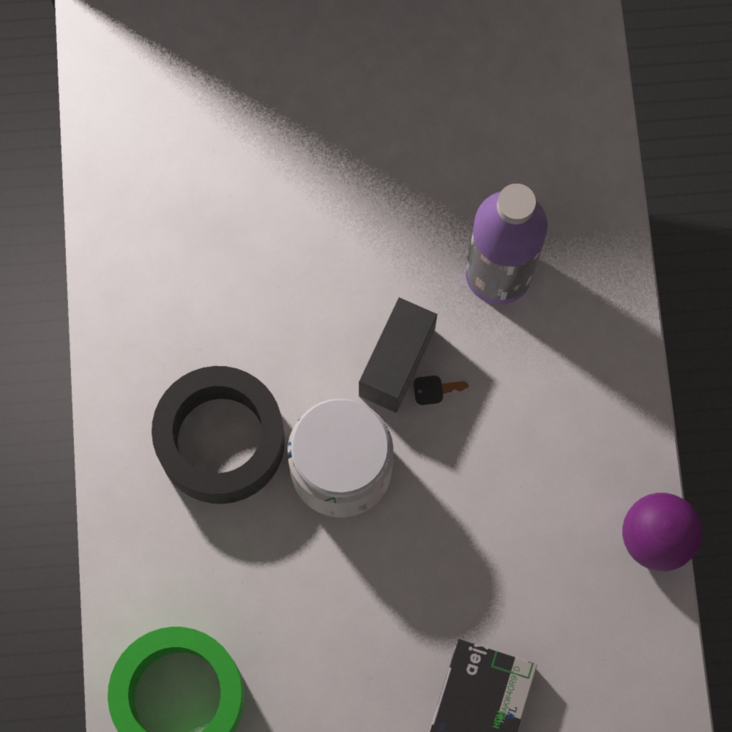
Input: distance camera the bottle near (506, 244)
[feet] No need to be exact. Leave out the unit.
Output: 5
Input: distance from camera to the key near (434, 389), in feet? No need to be exact. Leave out the unit.
Output: 5
Input: Need the closer of the point at (703, 574) and the point at (471, 688) to the camera.
Output: point at (471, 688)
Input: Depth estimate for the jar near (340, 457), please. [feet] No need to be exact. Leave out the unit.
Output: 5
Input: Camera-to-point at (333, 430) range, in feet? No need to be exact. Leave out the unit.
Output: 5
